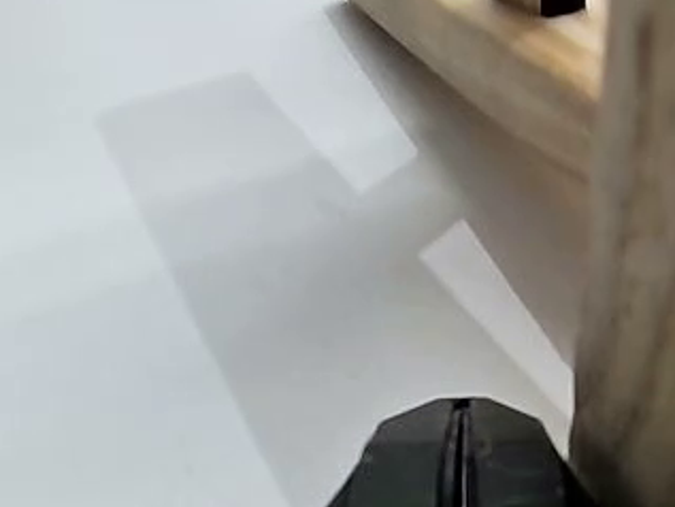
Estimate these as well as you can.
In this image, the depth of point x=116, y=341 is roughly 15.1 centimetres.
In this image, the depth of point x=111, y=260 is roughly 17.5 centimetres.
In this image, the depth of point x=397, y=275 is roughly 14.2 centimetres.
